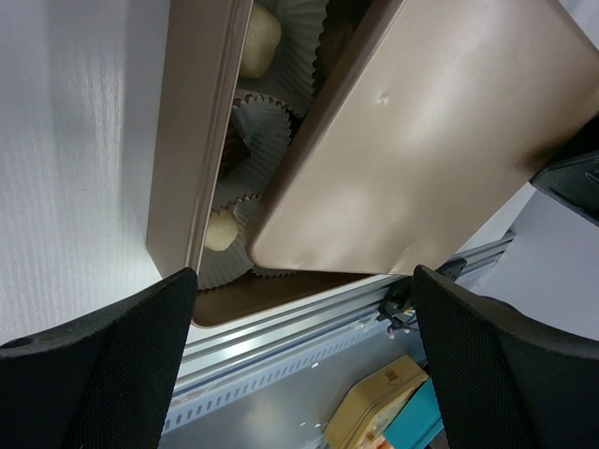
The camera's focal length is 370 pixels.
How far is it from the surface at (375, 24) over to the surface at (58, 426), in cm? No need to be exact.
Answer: 15
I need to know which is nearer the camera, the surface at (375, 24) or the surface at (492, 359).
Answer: surface at (492, 359)
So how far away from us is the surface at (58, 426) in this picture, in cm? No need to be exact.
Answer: 7
